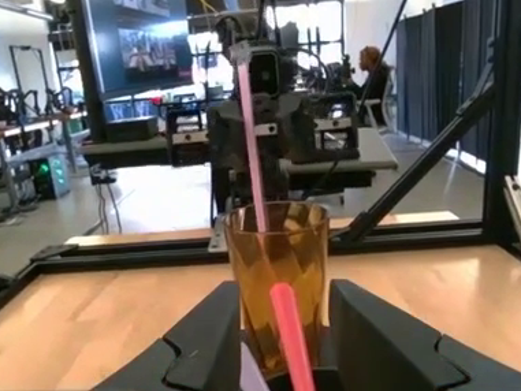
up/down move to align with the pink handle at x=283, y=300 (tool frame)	down: 0.113 m
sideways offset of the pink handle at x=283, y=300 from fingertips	right: 0.021 m
